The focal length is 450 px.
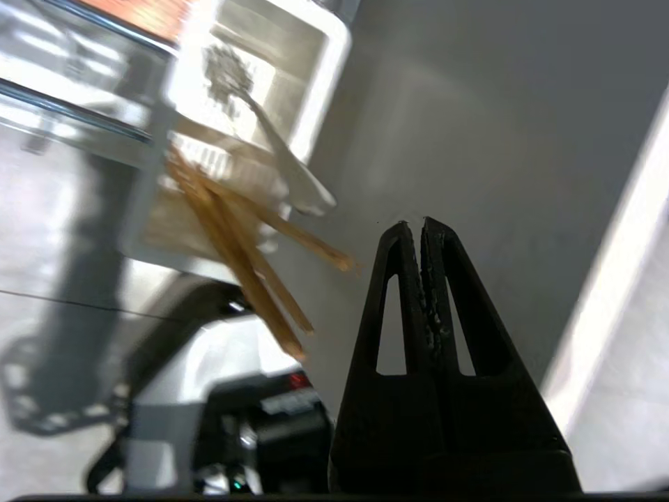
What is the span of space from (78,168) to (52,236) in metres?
0.12

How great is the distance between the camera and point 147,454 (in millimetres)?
701

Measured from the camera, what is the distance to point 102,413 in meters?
0.92

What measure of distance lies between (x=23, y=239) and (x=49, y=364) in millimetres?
243

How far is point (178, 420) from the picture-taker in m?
0.69

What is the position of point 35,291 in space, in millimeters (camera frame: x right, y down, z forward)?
(-478, 66, 770)

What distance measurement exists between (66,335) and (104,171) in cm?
30.6

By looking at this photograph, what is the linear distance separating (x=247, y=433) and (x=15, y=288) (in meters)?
0.43

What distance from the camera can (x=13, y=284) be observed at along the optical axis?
0.76m

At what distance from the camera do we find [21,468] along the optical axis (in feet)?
2.92

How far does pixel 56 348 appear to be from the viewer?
842 millimetres

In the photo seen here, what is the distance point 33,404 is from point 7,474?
0.494 ft

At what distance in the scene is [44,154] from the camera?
733 mm

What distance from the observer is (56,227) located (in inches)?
29.89

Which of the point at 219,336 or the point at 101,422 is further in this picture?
the point at 101,422

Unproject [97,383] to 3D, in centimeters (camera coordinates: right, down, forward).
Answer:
(-44.4, 25.1, 89.0)

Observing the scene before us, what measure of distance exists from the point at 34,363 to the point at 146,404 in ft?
0.98

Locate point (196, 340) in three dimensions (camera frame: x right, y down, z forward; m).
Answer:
(-0.192, 0.126, 0.650)

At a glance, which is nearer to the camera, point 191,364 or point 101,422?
point 191,364

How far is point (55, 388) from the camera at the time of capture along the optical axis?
86.7 cm
